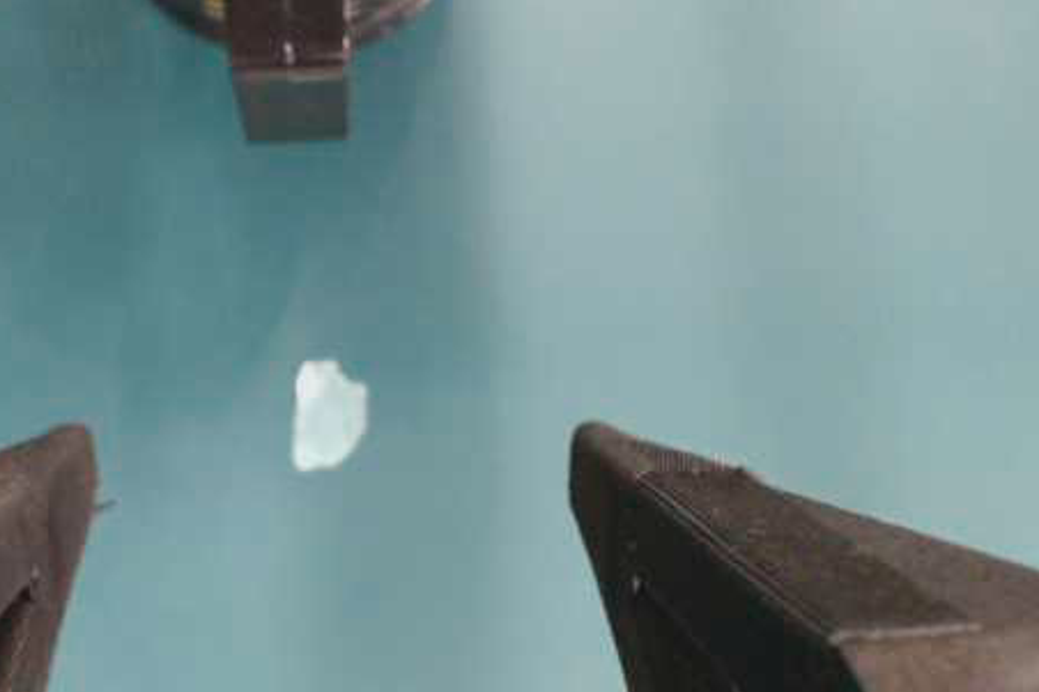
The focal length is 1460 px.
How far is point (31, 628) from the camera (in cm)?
14.2
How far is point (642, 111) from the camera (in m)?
0.25
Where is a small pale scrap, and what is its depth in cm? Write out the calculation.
Position in the image: (329, 421)
Edges: (329, 362), (329, 467)
Size in pixels = 467 - 362 = 105 px
Actual size ~ 1.8 cm
Depth = focal length * actual size / size in pixels = 1460 * 1.8 / 105 = 25.0 cm
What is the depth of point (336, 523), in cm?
24.0
